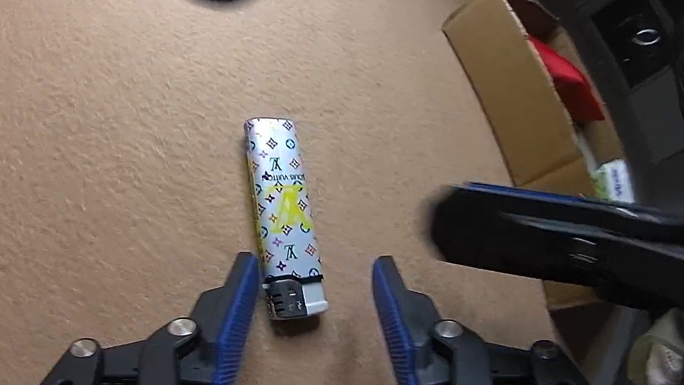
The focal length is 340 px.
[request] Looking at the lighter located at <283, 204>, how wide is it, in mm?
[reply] 22
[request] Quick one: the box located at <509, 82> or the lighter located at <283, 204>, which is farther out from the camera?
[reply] box
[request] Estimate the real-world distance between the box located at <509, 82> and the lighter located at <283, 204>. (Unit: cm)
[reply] 19.1
